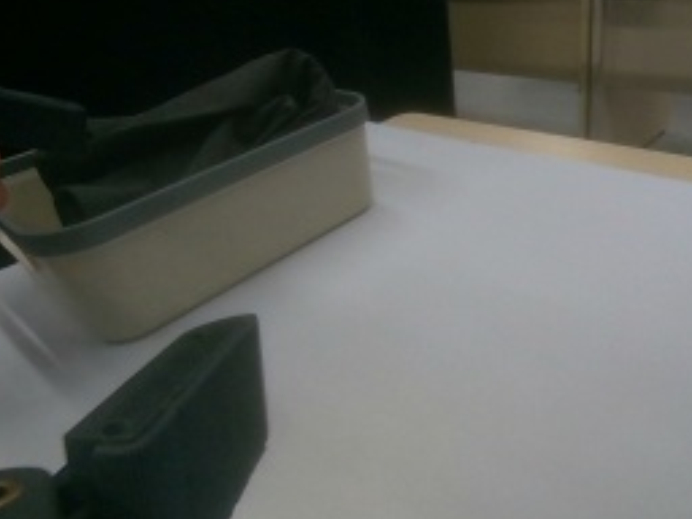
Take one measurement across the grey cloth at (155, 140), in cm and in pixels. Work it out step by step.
Actual size ≈ 20.3 cm
Endpoints: (50, 187), (322, 68)
Apparent size = √((322 − 50)² + (187 − 68)²) = 297 px
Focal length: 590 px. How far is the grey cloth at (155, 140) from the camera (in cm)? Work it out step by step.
Distance = focal length × actual size ÷ apparent size = 590 × 20.3 ÷ 297 = 40.3 cm
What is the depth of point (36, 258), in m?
0.34
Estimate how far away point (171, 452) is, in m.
0.07
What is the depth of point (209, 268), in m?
0.41
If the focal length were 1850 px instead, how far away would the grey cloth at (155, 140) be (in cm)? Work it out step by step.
Distance = focal length × actual size ÷ apparent size = 1850 × 20.3 ÷ 297 = 126.4 cm
